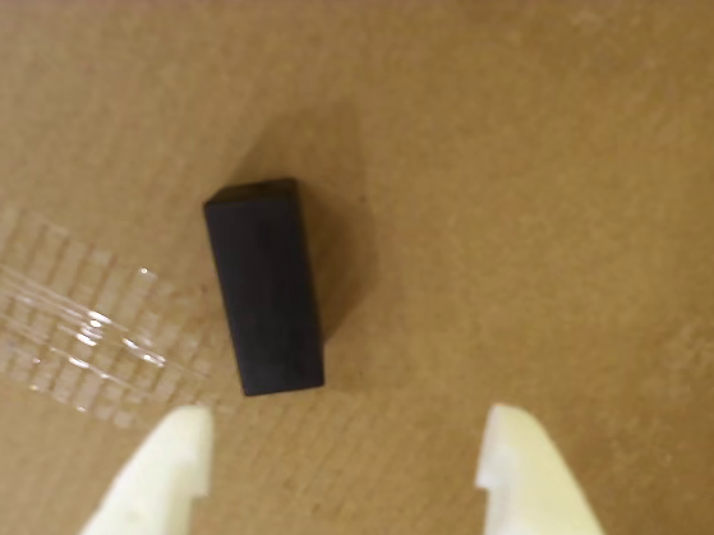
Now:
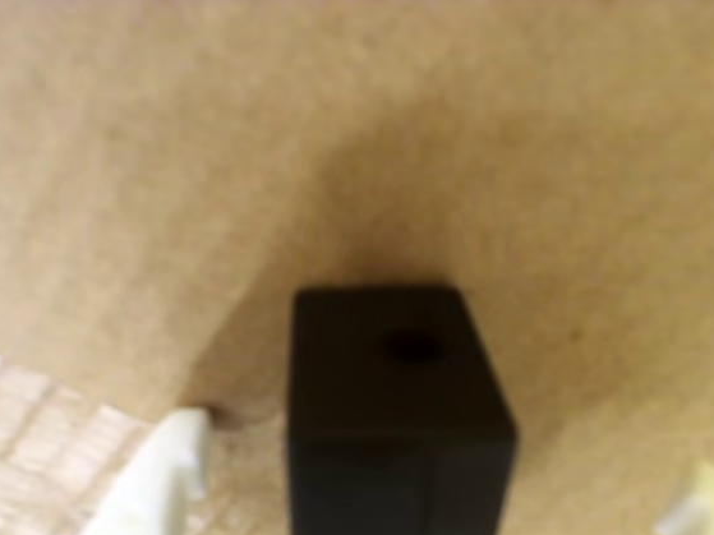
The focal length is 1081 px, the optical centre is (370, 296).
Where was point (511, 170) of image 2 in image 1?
[316, 124]
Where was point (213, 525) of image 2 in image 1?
[206, 347]
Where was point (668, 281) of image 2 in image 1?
[406, 172]
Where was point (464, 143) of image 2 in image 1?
[292, 114]
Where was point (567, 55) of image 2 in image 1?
[329, 68]
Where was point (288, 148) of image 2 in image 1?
[212, 125]
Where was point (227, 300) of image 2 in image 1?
[195, 205]
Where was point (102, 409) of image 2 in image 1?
[139, 270]
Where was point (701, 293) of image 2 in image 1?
[424, 176]
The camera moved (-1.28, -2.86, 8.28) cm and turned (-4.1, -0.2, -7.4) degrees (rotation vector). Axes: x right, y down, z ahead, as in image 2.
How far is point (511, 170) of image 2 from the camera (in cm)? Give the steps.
Match in image 1: (316, 124)
Lens distortion: small
Corrected for the turn = (316, 124) rotated by (4.1, 0.2, 7.4) degrees = (347, 38)
Shift in x = 347 - 511 = -164 px
Pixels from centre = 347 - 370 = -23 px
Depth = (focal length · move right - pixels from centre · move ahead) / shift = (1081 · (-1.28) - (-23) · 8.28) / (-164) = (-1383.68 - (-190.44)) / (-164) = -1193.24 / (-164) = 7.3 cm
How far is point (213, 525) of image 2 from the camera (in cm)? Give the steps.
Match in image 1: (206, 347)
Lens distortion: small
Corrected for the turn = (206, 347) rotated by (4.1, 0.2, 7.4) degrees = (210, 249)
Shift in y = 249 - 525 = -276 px
Pixels from centre = 249 - 296 = -47 px
Depth = (focal length · move down - pixels from centre · move ahead) / shift = (1081 · (-2.86) - (-47) · 8.28) / (-276) = (-3091.66 - (-389.16)) / (-276) = -2702.5 / (-276) = 9.8 cm
